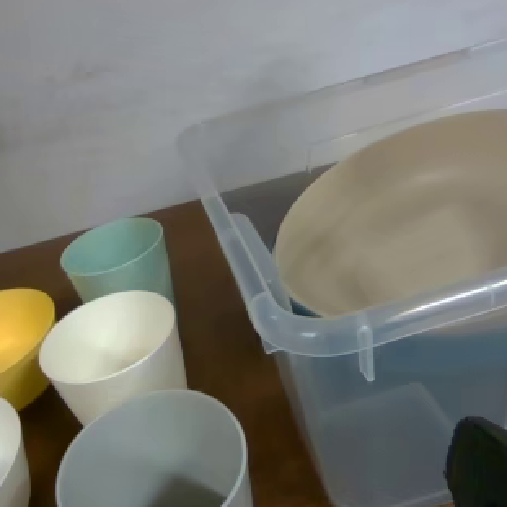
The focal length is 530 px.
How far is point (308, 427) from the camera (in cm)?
22.1
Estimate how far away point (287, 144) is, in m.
0.41
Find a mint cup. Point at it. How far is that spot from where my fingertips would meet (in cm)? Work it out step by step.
Where the fingertips would meet: pixel (197, 449), depth ≈ 9.5 cm
Mint cup: pixel (100, 258), depth ≈ 39.8 cm
Ahead = object depth - fingertip depth = 39.8 - 9.5 = 30.3 cm
Right of the fingertips ≈ -7.6 cm
Down from the fingertips ≈ -3.7 cm
Total distance = √(ahead² + right² + down²) = √(30.3² + (-7.6)² + (-3.7)²) = 31.5 cm
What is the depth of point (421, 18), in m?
0.56
